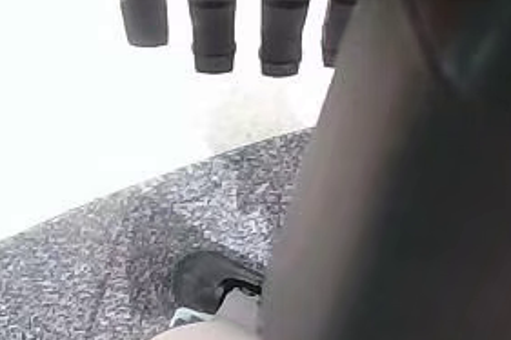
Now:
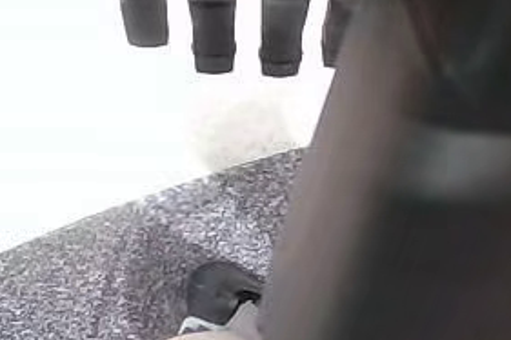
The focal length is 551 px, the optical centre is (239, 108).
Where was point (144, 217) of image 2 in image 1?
[128, 208]
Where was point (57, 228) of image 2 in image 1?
[40, 222]
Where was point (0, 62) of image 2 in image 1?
out of view
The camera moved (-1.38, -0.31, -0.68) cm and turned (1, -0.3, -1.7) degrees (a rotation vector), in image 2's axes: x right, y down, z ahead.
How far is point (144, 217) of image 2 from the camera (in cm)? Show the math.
In image 1: (128, 208)
Lens distortion: small
With the camera's turn undone = (128, 208) rotated by (-1, 0.3, 1.7) degrees = (128, 215)
Shift in x = 128 − 144 = -16 px
Pixels from centre = 128 − 239 = -111 px
Depth = (focal length × move right − pixels from centre × move ahead) / shift = (551 × (-1.38) − (-111) × (-0.68)) / (-16) = (-760.38 − 75.48) / (-16) = -835.86 / (-16) = 52.2 cm
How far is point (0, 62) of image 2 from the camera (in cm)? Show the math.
In image 1: out of view, so can't triangulate
Depth by eye ≈ 54.0 cm
